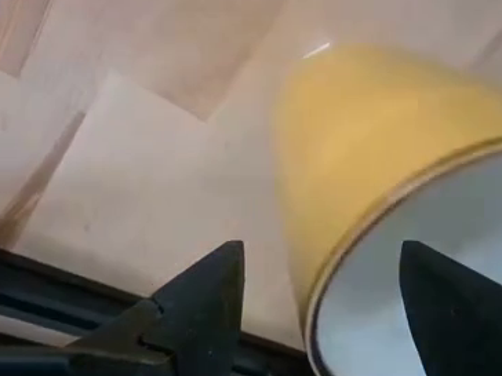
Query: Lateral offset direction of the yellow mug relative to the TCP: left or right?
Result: right
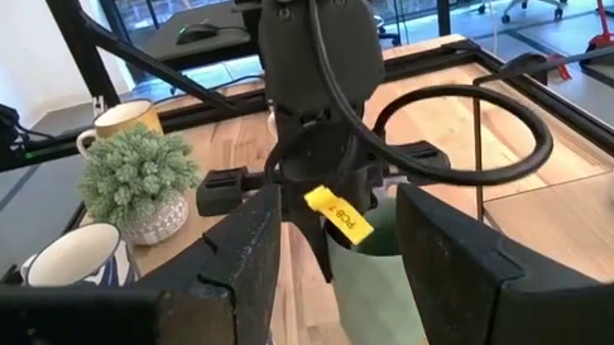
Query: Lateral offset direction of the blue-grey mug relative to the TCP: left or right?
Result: left
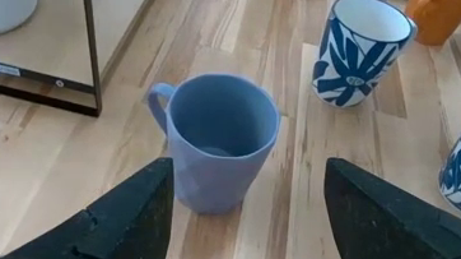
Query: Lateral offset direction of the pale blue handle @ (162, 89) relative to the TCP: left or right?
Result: left
